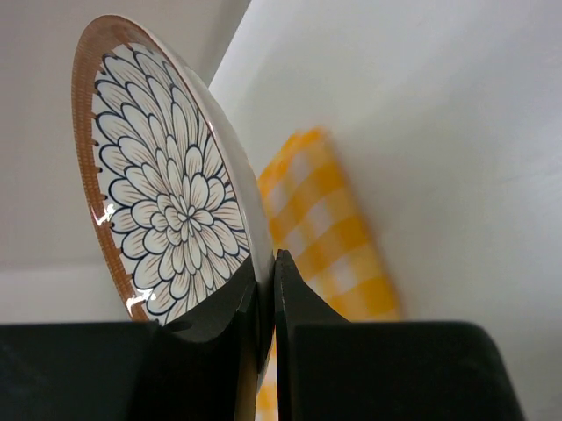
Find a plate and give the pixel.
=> (168,202)
